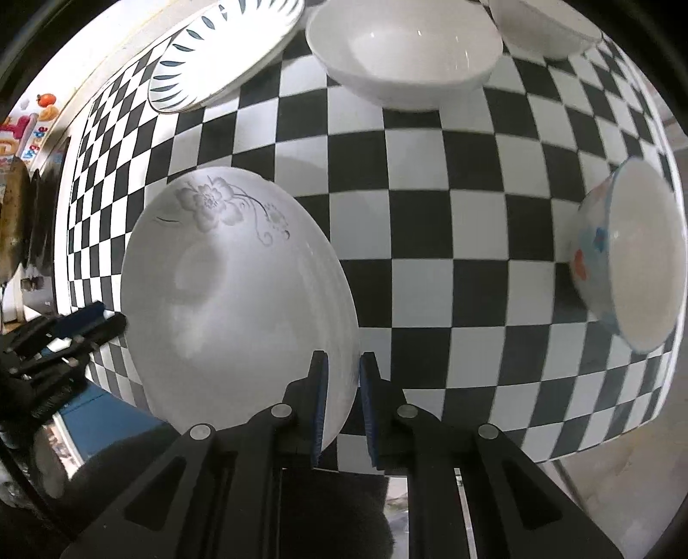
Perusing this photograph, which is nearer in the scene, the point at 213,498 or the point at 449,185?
the point at 213,498

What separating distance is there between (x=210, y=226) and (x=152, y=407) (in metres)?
0.25

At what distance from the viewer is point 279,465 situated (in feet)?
0.21

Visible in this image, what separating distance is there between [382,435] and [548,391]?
0.584ft

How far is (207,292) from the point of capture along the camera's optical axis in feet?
0.62

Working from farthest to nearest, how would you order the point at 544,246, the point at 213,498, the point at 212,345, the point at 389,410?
1. the point at 212,345
2. the point at 544,246
3. the point at 389,410
4. the point at 213,498

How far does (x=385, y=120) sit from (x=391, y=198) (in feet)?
0.20

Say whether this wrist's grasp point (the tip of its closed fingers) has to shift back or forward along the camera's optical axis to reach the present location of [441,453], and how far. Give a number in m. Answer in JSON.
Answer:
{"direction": "back", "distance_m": 0.072}

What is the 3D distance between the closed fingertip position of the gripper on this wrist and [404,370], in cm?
6.6

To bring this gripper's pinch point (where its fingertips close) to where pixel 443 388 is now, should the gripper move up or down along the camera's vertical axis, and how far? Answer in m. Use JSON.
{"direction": "down", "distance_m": 0.034}

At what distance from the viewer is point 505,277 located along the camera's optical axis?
15.4 cm

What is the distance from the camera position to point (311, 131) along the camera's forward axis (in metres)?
0.17

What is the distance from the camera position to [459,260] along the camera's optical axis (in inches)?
6.30

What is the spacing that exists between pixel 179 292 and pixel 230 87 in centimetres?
18.3

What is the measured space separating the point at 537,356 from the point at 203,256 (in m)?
0.26

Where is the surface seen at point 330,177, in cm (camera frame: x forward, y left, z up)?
(17.1, 0.8, 7.8)

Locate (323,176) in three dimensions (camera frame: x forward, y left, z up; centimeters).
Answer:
(17.2, 1.3, 7.9)

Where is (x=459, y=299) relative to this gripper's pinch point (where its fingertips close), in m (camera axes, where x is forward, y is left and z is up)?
(0.034, -0.076, 0.031)

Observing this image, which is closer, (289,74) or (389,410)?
(389,410)

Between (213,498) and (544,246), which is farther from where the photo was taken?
(544,246)

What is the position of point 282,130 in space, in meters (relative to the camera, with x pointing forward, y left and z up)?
(0.173, 0.046, 0.122)

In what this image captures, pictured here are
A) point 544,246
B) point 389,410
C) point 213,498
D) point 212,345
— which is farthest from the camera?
point 212,345

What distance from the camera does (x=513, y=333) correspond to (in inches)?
6.16

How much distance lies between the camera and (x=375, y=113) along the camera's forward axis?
15.8 centimetres

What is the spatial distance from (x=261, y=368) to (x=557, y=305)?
8.72 inches

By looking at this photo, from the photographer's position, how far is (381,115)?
6.21 inches

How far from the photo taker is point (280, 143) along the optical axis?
17.5 centimetres
